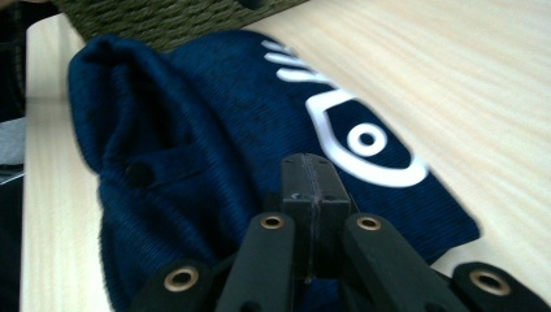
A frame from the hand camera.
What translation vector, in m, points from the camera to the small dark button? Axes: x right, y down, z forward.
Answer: (-0.061, 0.009, 0.127)
